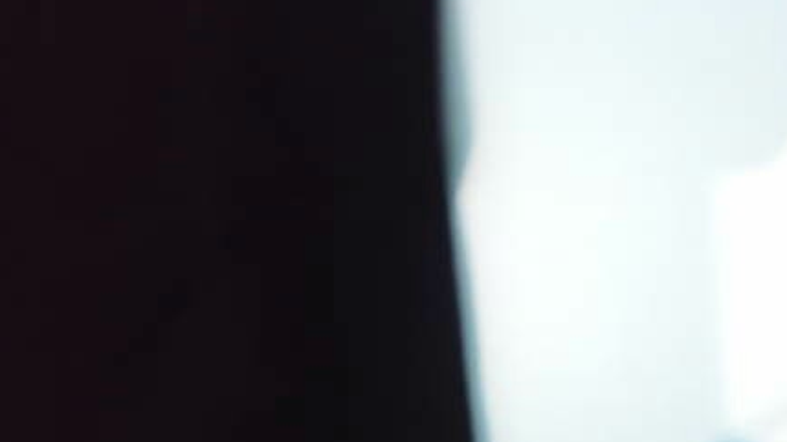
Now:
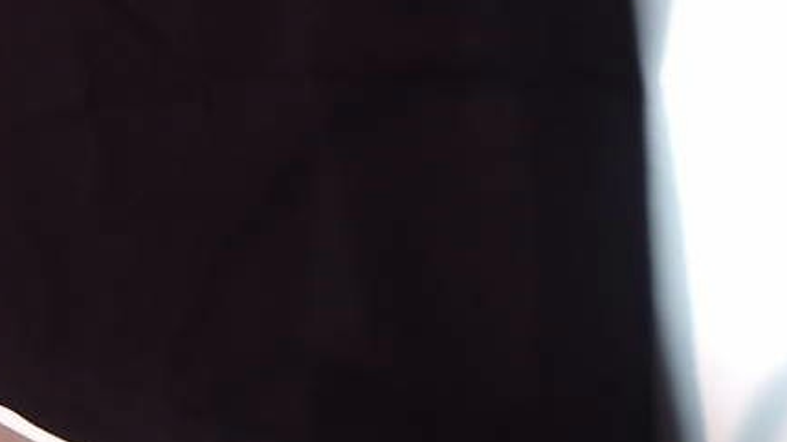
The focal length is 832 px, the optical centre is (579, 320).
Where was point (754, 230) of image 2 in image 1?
[548, 303]
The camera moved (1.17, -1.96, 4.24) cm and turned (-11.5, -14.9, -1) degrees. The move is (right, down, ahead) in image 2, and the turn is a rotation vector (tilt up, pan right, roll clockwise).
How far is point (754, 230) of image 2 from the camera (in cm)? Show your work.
In image 1: (548, 303)
Lens distortion: small
Without the rotation = (548, 303) rotated by (11.5, 14.9, 1) degrees = (772, 131)
Shift in y = 131 - 230 = -99 px
Pixels from centre = 131 - 320 = -189 px
Depth = (focal length · move down - pixels from centre · move ahead) / shift = (832 · (-1.96) - (-189) · 4.24) / (-99) = (-1630.72 - (-801.36)) / (-99) = -829.36 / (-99) = 8.4 cm
